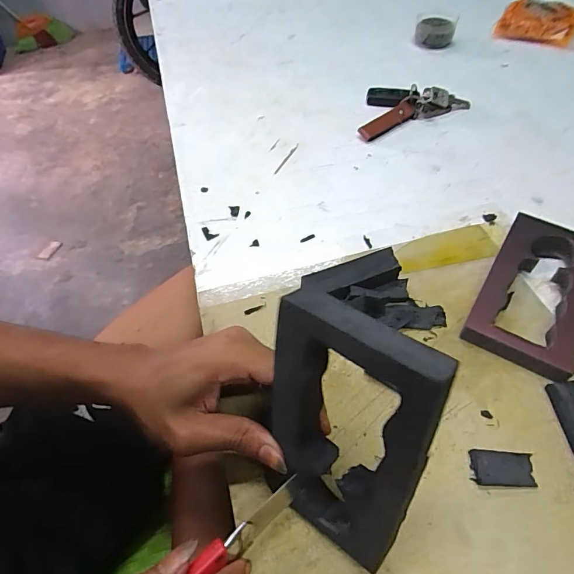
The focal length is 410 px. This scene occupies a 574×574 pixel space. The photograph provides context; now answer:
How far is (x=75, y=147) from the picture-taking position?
1860 millimetres

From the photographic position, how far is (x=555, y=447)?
280 millimetres

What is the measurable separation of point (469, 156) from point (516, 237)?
153 mm

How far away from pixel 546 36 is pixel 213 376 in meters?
0.716

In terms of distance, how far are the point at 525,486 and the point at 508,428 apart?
0.038m

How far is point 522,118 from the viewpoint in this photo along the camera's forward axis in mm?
523

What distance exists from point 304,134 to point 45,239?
130.2 centimetres

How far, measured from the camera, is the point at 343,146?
508 mm

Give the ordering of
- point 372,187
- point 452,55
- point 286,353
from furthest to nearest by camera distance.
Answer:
1. point 452,55
2. point 372,187
3. point 286,353

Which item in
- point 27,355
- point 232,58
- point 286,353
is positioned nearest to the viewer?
point 286,353

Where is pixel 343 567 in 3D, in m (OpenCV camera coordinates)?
(0.033, 0.165, 0.244)

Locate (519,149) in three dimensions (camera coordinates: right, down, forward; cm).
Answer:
(26.9, -15.9, 47.9)

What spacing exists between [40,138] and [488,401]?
7.166 ft

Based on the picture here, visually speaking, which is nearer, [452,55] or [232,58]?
[452,55]

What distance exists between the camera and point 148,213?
60.68 inches

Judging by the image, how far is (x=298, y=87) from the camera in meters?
0.614

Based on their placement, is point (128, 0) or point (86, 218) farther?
point (128, 0)

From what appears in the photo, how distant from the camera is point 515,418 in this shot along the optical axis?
11.56 inches

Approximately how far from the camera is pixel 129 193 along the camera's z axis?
1638 mm

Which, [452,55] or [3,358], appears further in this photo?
[452,55]

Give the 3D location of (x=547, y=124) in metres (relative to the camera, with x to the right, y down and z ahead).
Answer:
(0.321, -0.199, 0.508)

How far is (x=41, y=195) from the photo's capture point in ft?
5.661

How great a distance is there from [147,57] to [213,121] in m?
1.916
